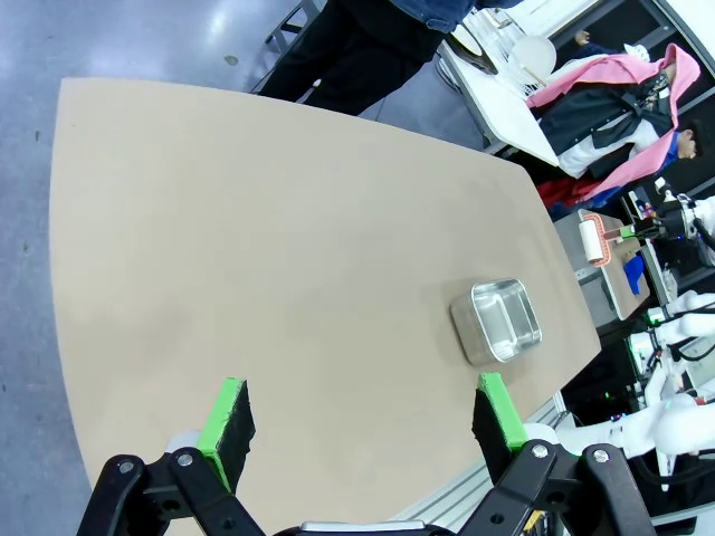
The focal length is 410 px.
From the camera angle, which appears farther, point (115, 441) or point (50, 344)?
point (50, 344)

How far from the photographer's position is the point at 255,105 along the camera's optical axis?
0.545 meters

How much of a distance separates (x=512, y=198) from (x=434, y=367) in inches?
23.78

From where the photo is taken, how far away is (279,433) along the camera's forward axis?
14.97 inches

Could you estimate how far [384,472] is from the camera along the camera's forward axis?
431 millimetres

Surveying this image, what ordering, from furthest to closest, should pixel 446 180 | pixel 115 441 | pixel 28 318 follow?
pixel 28 318 → pixel 446 180 → pixel 115 441

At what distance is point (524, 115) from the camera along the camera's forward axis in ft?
4.992

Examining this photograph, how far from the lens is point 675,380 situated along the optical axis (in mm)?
1968

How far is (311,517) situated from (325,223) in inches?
14.14

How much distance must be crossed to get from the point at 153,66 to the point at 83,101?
134.7cm

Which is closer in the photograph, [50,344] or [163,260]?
[163,260]

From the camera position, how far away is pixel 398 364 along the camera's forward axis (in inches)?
20.19

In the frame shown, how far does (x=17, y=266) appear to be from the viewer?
88.1cm

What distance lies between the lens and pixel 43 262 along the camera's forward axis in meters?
0.939

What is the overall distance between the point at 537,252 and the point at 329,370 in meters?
0.709

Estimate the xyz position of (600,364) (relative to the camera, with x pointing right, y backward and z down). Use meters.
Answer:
(1.235, -1.766, 0.457)

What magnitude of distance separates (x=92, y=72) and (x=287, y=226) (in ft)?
4.645

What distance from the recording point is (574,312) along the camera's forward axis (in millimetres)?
958

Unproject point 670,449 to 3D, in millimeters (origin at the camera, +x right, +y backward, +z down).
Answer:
(708, -654, 395)

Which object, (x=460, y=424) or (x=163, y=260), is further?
(x=460, y=424)

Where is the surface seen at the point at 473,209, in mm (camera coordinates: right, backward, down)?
(240, -808, -134)

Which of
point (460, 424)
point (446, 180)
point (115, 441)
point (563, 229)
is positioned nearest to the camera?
point (115, 441)

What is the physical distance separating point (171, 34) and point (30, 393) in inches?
64.15
